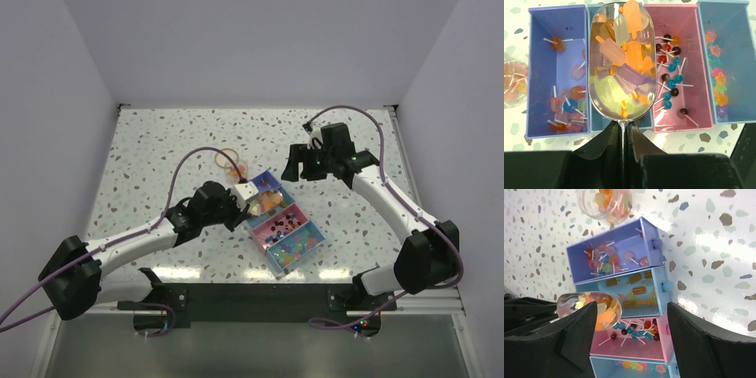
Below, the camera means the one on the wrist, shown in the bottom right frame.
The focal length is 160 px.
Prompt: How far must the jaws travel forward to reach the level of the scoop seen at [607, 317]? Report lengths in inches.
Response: 0.7 inches.

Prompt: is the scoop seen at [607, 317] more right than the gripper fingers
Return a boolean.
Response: False

